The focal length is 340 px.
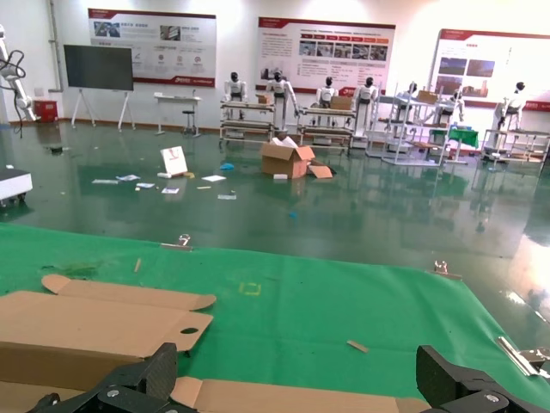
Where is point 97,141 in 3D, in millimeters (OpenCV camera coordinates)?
(-2968, -1112, 5536)

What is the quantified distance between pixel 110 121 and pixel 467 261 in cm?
624.6

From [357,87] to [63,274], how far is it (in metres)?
5.56

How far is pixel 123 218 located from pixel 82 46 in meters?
4.59

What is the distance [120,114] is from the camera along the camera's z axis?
6199 millimetres

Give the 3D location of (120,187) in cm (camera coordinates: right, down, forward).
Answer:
(-171.4, -23.8, 368.3)

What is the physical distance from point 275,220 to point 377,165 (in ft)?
8.92

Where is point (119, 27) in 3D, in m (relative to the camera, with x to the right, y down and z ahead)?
(-2.695, -3.087, 5.691)

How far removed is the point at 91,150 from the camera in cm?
506.0

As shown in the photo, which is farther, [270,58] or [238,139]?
[238,139]

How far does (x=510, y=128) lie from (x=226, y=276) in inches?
236.59

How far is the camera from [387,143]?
17.911 ft

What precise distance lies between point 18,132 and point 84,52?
1.84 m

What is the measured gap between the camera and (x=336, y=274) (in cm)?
70.0

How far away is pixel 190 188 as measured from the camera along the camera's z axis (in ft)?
12.48

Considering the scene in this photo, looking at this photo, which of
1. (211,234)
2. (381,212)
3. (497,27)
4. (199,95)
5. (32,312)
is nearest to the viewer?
(32,312)

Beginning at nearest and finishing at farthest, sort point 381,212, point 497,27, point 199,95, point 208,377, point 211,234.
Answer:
point 208,377, point 211,234, point 381,212, point 497,27, point 199,95

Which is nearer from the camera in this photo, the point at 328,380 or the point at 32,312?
the point at 328,380

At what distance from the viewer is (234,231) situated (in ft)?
9.34

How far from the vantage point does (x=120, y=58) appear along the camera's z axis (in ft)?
19.26

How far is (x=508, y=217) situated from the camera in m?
3.54

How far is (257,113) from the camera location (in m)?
5.83

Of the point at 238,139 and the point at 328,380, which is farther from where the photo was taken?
the point at 238,139
